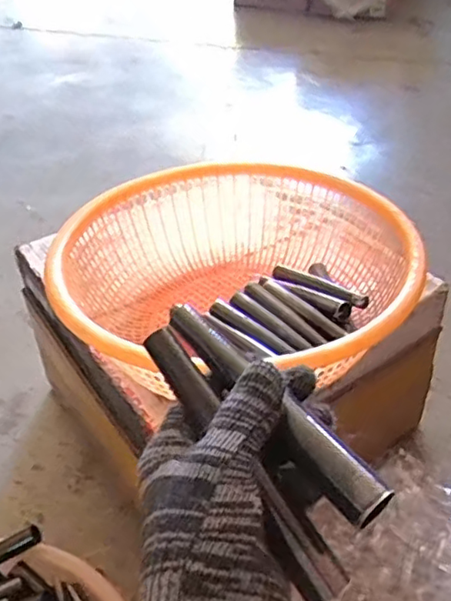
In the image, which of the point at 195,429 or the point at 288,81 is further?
the point at 288,81

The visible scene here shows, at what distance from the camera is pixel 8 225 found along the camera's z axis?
4.562 ft

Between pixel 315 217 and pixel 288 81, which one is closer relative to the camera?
pixel 315 217

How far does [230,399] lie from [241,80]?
2097mm

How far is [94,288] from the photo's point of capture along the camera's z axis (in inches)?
29.01

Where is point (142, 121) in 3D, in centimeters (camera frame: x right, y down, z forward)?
(-27.1, -58.5, 192.2)

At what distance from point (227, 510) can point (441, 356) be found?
898 mm

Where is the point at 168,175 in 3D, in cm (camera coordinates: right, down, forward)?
(-7.7, -17.1, 80.2)

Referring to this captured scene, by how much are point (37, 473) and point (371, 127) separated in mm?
1656

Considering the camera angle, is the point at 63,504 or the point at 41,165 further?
the point at 41,165

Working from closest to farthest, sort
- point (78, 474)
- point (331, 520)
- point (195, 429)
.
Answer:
point (195, 429) < point (331, 520) < point (78, 474)

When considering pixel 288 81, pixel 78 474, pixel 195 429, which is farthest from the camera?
pixel 288 81

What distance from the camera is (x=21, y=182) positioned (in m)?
1.627

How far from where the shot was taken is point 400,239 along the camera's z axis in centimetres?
66.6

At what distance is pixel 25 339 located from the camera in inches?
44.79

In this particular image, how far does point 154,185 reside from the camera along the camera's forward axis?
79.5 cm

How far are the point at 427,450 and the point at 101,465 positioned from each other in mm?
508

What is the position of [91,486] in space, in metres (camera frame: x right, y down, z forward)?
(-0.202, 0.280, 0.908)

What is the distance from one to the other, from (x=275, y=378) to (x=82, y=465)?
73.6cm

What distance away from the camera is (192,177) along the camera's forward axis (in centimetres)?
81.6

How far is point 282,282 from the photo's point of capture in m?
0.749

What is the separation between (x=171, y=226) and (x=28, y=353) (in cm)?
45.5

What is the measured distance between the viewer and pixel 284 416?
0.925 ft
